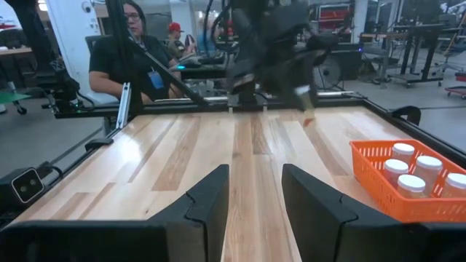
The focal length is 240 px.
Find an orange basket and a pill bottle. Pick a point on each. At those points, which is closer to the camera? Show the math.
Orange basket: at (431, 209), depth ≈ 26.9 cm
Pill bottle: at (395, 167), depth ≈ 31.2 cm
Comparison: 26.9 < 31.2
Closer to the camera: orange basket
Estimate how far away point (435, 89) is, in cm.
342.8
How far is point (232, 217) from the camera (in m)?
0.334
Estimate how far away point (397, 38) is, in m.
3.461
